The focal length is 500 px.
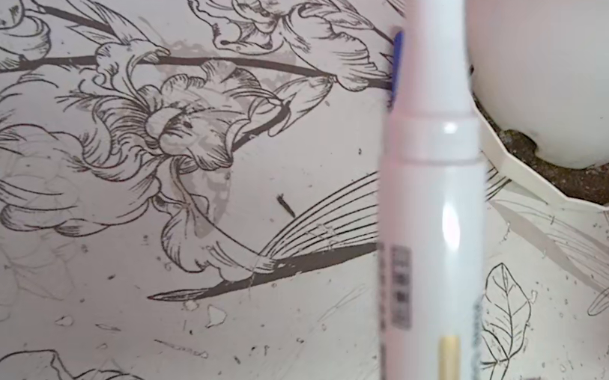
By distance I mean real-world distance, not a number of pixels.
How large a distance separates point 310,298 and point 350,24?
0.131 metres

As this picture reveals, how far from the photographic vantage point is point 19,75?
220mm

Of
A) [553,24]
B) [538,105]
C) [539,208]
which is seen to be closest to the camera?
[553,24]

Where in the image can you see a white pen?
(433, 228)

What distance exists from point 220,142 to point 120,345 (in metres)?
0.081

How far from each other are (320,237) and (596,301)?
150 mm

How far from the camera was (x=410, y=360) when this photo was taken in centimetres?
5.9

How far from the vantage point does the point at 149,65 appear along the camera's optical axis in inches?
9.09

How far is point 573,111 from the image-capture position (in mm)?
210

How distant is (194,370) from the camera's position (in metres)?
0.198

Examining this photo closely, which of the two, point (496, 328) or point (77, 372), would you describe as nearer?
point (77, 372)

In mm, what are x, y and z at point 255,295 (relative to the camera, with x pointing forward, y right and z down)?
(210, -17, 39)

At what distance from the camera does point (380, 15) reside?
0.265 m

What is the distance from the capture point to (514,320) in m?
0.227

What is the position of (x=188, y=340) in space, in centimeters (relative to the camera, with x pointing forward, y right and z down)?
(20.1, -4.0, 5.2)

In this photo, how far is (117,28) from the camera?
233mm

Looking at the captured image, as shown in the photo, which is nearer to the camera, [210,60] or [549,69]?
[549,69]
